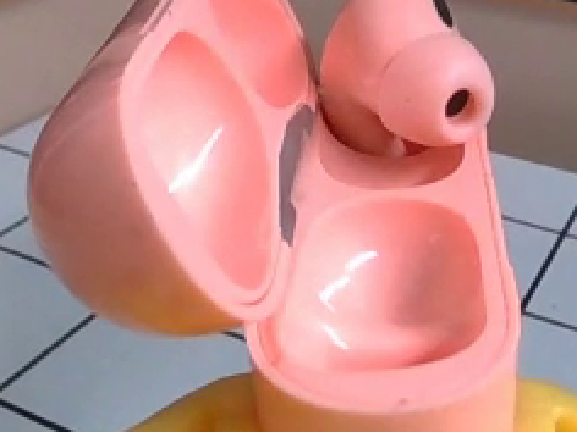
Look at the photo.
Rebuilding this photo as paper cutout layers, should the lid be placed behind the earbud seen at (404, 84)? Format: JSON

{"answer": "no"}

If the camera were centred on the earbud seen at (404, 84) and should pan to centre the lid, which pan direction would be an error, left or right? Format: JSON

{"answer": "right"}

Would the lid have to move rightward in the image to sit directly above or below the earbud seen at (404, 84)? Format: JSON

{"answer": "yes"}

